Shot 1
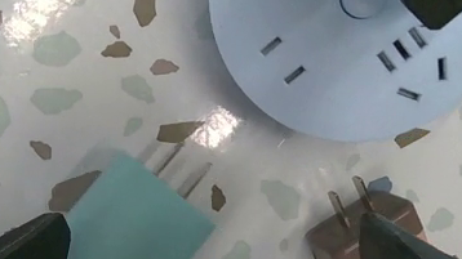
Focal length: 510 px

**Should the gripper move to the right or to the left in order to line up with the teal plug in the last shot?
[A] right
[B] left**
B

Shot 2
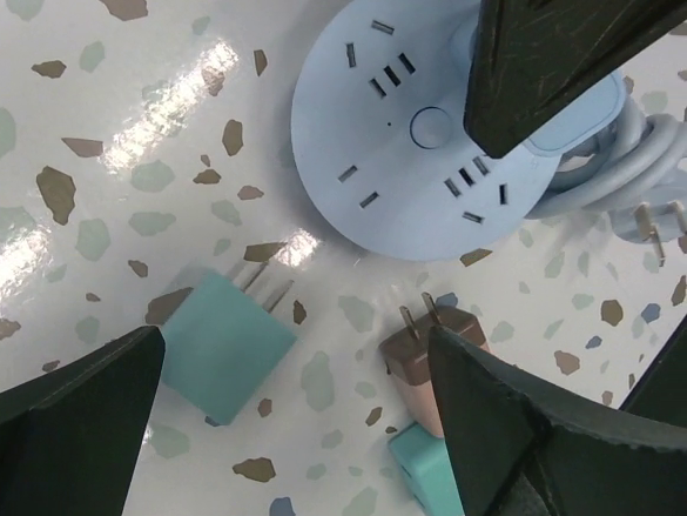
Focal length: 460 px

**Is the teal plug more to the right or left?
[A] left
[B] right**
A

